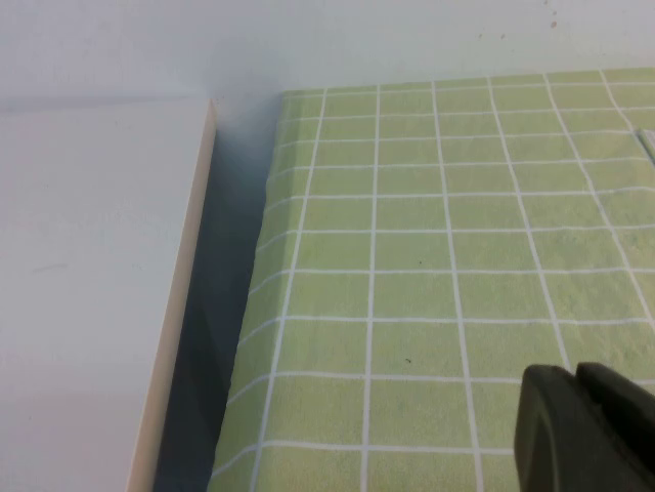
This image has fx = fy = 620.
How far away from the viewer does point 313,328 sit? Somewhere near 13.0 in.
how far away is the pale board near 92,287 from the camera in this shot Somewhere near 15.4 in.
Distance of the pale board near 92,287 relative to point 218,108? About 9.7 in, straight-line.
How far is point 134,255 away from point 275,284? I get 4.4 in.
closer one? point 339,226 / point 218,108 I'd say point 339,226.
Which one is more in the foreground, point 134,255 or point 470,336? Point 470,336, by the look of it.
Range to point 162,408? The camera is 13.5 in from point 162,408.
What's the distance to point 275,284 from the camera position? 14.3 in, roughly.
